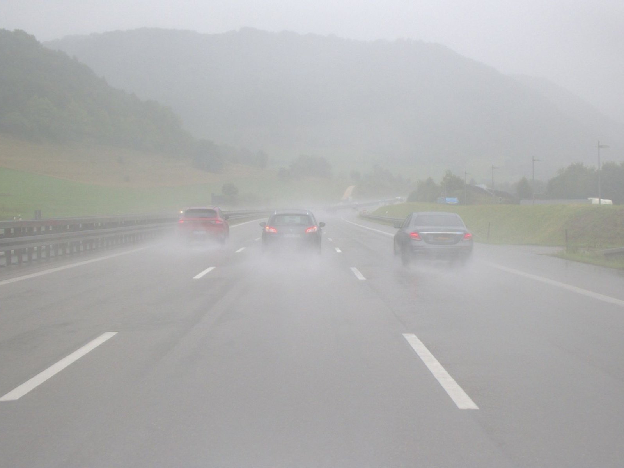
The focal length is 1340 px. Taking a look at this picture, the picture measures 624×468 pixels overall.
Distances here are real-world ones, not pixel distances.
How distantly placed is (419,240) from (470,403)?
75.6ft

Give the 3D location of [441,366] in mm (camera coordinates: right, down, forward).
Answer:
(1262, 1281, 13038)

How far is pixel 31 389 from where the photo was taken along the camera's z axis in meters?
11.1

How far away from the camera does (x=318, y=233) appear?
37.8 meters

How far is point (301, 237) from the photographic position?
37.9 m

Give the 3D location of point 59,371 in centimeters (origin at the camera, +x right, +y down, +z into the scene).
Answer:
(-235, 127, 1250)

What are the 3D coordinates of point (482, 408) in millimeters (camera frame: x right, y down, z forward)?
(1300, 1326, 10183)

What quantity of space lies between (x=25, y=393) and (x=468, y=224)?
76.6 ft

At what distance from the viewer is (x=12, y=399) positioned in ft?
34.5

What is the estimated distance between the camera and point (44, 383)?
1146 centimetres

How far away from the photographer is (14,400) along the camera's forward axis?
34.7 ft

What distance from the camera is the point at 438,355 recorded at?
13699 millimetres

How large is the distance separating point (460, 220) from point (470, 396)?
74.8 feet

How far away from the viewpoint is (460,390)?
36.6ft

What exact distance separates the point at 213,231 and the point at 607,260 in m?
19.2

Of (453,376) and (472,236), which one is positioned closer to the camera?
(453,376)

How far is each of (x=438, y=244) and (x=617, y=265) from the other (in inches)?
208

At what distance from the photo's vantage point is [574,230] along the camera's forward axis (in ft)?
194

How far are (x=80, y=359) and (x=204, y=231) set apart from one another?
127ft
